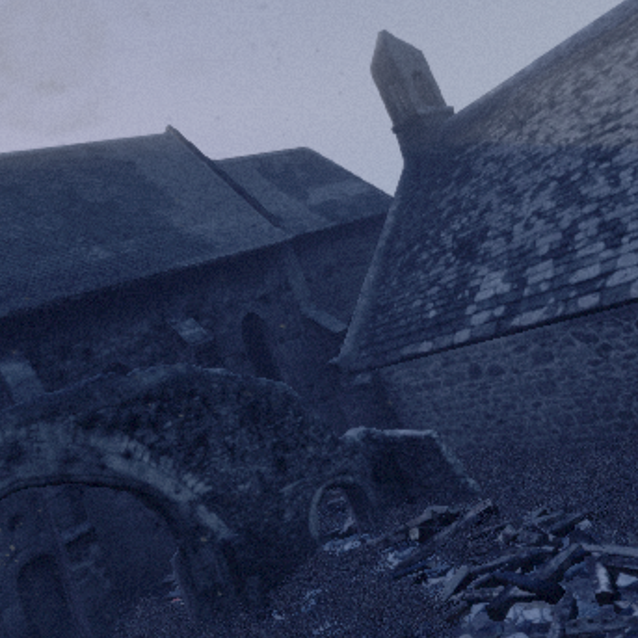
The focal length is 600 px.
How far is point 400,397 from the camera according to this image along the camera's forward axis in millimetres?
16026

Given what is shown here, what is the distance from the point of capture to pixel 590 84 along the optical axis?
14.4 metres

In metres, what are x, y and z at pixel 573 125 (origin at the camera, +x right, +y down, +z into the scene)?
(6.01, -4.66, 14.11)

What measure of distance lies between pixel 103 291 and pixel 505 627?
11059 mm

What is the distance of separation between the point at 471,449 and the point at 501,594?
626cm

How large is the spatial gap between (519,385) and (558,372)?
1.00m

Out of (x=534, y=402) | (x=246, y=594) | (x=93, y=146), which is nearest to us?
(x=246, y=594)

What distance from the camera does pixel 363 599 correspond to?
400 inches

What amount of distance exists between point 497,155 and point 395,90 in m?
5.99

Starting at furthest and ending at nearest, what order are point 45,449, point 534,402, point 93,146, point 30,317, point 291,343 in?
point 93,146
point 291,343
point 30,317
point 534,402
point 45,449

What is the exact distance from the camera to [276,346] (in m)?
17.9

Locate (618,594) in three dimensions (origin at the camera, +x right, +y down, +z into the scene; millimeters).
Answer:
(3552, 3216, 7993)

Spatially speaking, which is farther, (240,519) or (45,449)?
(240,519)

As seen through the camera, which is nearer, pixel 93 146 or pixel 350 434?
pixel 350 434

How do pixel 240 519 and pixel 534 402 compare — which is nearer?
pixel 240 519

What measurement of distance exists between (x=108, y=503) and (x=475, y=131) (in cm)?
1432

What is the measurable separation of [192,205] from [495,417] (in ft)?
36.4

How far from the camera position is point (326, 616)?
384 inches

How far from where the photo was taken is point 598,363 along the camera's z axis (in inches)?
462

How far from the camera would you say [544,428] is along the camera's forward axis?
13.1 meters

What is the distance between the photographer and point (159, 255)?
651 inches

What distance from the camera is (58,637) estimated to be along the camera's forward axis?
43.2 ft

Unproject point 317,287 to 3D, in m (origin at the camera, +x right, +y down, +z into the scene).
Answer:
(-0.11, -1.15, 19.73)
